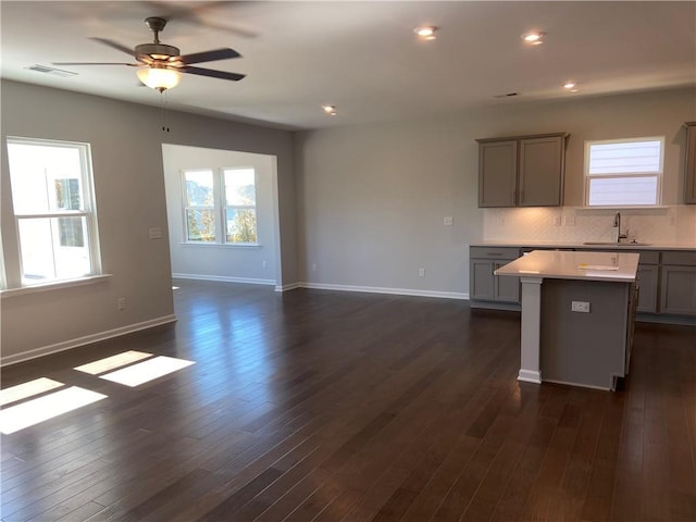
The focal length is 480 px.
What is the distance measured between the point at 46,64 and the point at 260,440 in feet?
11.4

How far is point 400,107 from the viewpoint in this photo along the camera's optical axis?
20.0 feet

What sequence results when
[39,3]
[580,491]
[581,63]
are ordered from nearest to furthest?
[580,491], [39,3], [581,63]

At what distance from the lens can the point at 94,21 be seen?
9.95ft

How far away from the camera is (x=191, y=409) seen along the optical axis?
3355 millimetres

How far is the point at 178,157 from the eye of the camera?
9.12 metres

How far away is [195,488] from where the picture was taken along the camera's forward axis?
7.93 feet

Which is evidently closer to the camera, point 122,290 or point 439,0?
point 439,0

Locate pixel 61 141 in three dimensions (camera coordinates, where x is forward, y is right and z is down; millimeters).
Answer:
(4809, -2873, -1194)

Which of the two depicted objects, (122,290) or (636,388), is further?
(122,290)

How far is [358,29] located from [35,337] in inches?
161

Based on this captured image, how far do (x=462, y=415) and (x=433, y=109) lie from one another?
4395mm

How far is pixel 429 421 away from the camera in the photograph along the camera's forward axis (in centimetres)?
312

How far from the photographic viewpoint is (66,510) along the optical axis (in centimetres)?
227

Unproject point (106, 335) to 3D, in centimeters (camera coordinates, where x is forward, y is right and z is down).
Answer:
(526, -265, 82)

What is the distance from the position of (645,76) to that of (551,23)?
7.48 feet

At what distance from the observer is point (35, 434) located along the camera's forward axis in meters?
3.04

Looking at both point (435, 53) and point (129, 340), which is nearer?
point (435, 53)

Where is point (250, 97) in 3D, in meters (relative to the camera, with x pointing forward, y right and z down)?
(5.27, -1.07, -1.80)

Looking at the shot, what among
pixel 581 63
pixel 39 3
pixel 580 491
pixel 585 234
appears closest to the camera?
pixel 580 491

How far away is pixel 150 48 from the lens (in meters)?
2.85

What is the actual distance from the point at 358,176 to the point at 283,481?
5.72 meters

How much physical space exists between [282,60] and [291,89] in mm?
1058
